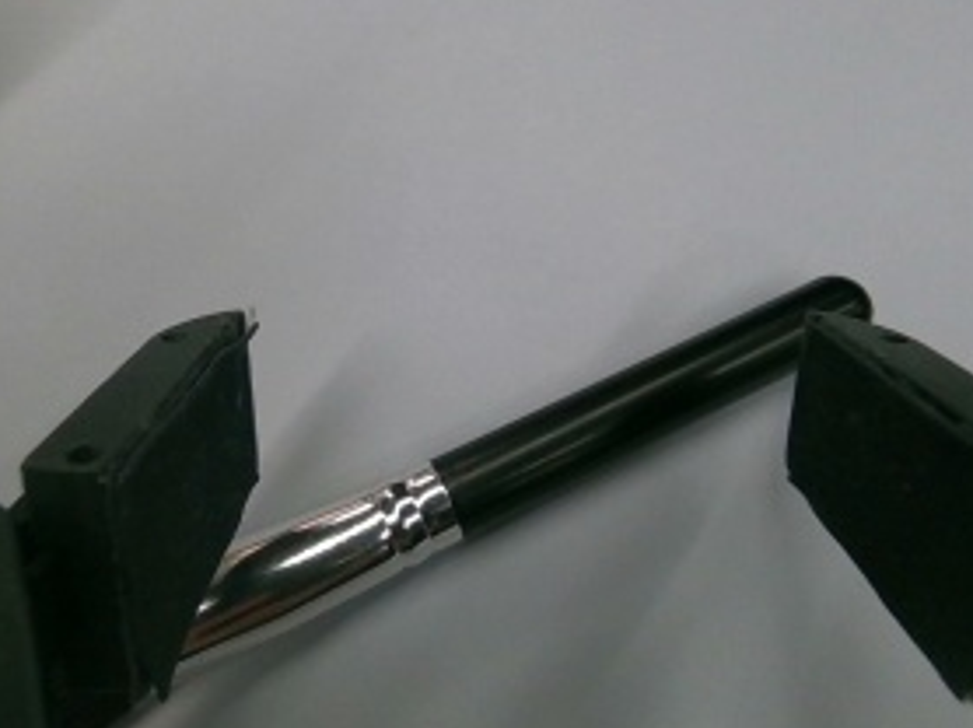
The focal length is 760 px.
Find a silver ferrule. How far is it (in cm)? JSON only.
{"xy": [327, 554], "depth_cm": 10.3}
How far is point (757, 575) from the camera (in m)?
0.111
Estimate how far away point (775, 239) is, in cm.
13.6
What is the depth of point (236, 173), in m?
0.142
